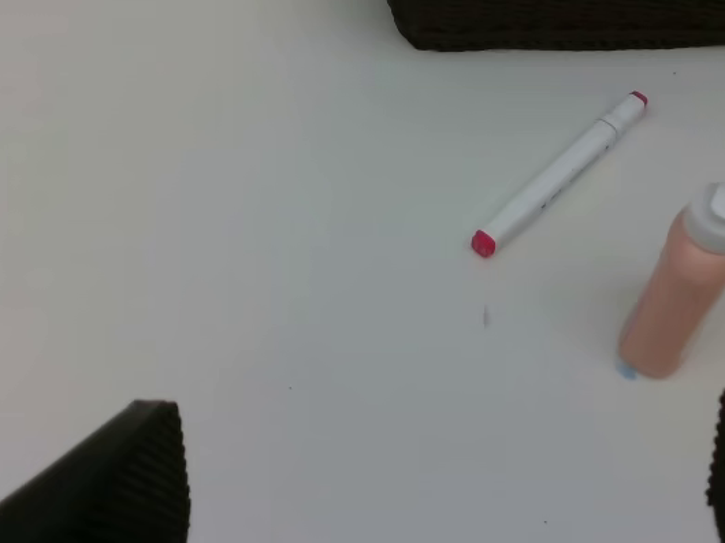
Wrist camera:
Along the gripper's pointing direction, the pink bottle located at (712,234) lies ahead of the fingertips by 8 inches.
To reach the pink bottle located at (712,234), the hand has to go right.
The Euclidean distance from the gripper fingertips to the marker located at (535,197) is 13 inches.
